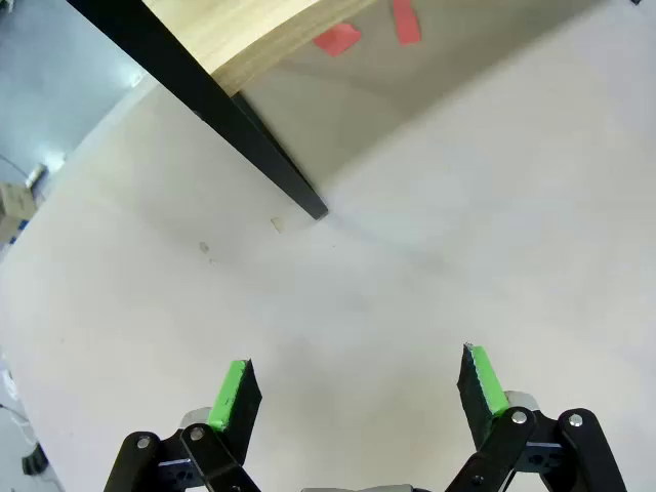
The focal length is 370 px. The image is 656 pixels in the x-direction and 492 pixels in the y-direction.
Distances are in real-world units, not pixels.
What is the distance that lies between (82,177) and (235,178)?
17.7 centimetres

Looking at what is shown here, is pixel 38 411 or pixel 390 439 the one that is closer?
pixel 390 439

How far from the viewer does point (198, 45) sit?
9.9cm

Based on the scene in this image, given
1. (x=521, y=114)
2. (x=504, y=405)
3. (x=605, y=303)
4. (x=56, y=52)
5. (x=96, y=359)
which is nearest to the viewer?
(x=504, y=405)

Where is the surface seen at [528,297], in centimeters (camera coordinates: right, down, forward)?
(12.9, 3.0, 22.0)

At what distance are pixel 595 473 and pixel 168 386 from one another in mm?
279

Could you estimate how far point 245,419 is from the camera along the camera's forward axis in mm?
117

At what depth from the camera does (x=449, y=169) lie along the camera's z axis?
24.1 cm

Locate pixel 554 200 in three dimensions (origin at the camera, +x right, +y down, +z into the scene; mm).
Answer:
(153, -35, 224)

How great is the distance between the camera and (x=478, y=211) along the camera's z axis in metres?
0.23

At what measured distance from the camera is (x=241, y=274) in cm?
25.8

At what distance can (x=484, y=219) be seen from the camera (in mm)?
232

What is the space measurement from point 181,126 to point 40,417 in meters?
0.34

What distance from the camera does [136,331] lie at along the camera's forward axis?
26.9 centimetres

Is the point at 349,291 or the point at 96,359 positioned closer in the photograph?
the point at 349,291

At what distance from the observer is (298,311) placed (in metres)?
0.25

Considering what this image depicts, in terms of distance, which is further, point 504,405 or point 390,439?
point 390,439

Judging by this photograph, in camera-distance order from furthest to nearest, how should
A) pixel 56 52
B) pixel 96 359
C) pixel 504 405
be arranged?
pixel 56 52 → pixel 96 359 → pixel 504 405

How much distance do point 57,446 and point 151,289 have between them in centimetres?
22.8

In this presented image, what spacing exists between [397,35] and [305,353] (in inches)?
9.94

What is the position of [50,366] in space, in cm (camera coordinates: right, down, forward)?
(-28.3, 11.5, 28.6)

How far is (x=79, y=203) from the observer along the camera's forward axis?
29.9 centimetres

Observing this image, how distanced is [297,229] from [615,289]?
23.1cm
